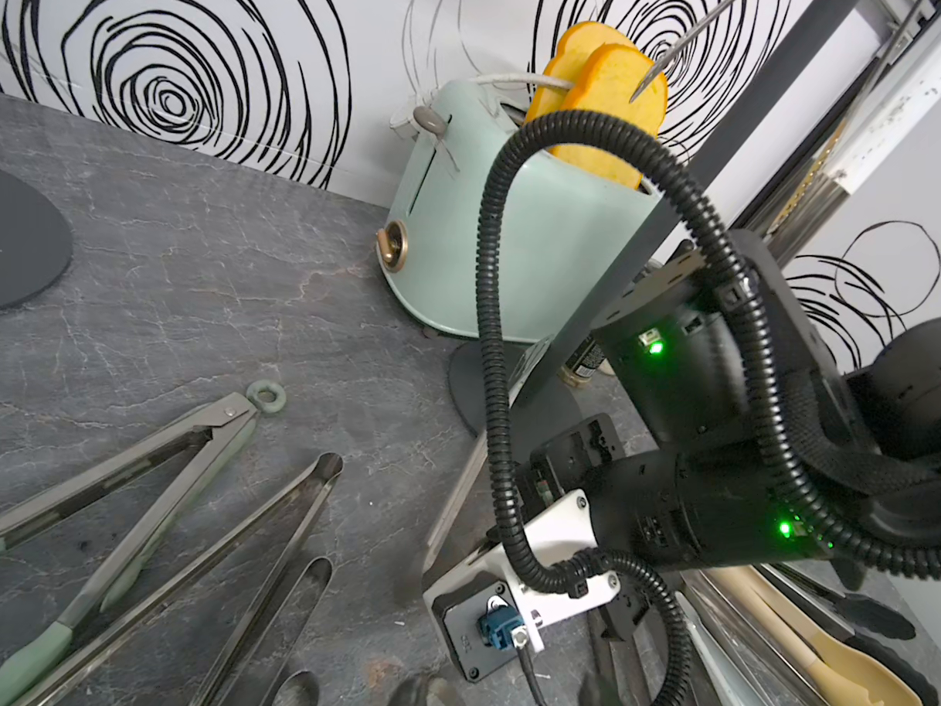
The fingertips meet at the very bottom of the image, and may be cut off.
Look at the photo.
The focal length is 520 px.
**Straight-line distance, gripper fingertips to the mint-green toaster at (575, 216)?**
about 14.4 inches

